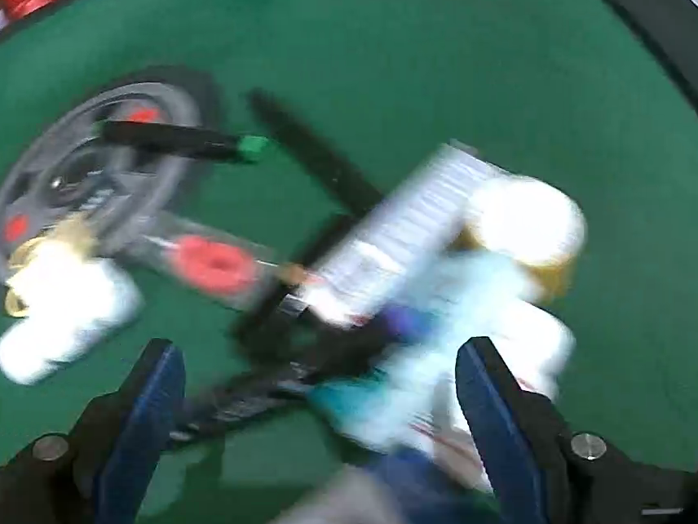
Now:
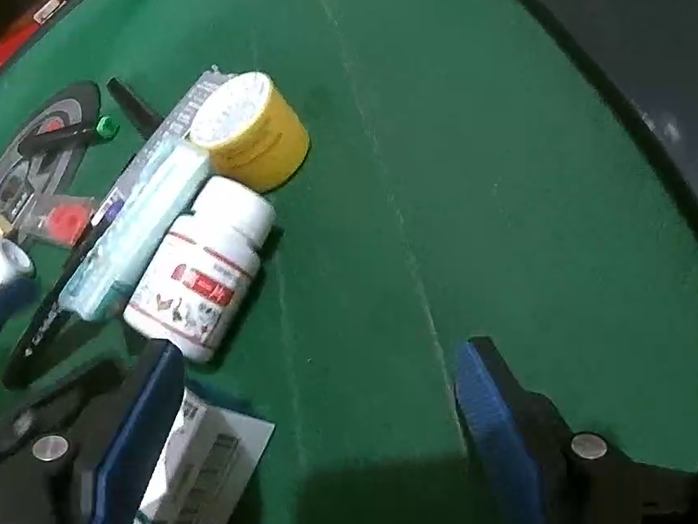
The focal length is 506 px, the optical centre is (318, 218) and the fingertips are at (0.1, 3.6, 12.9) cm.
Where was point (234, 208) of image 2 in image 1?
[551, 340]
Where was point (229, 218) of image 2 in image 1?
[547, 350]
